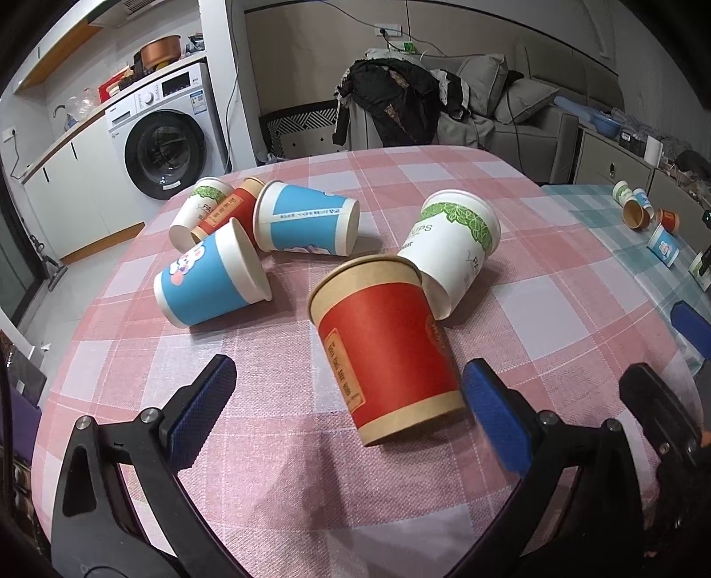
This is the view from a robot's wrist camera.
Taking the washing machine seen at column 164, row 129 as the fixed target, in which direction, right or left, must the red paper cup seen at column 371, row 315 travel within the frame?
A. right
B. left
B
Is the red paper cup seen at column 371, row 315 small enough across to fit between gripper fingers set to 12 cm?
A. Yes
B. No
A
With the washing machine seen at column 164, row 129 as the goal, is the required motion of the blue cup seen at column 300, row 219 to the left or to the right in the image?
A. left
B. right
A
does moving the red paper cup seen at column 371, row 315 to the blue cup seen at column 300, row 219 mean bringing it closer to the camera or farther from the camera?
A. farther
B. closer
A
Along the camera's depth axis, is the red paper cup seen at column 371, row 315 closer or farther than the washing machine seen at column 164, row 129?
A. farther
B. closer
B
Looking at the picture, is the red paper cup seen at column 371, row 315 down or up from the washing machine seen at column 164, row 129? Just say which.
A. up
B. down
B
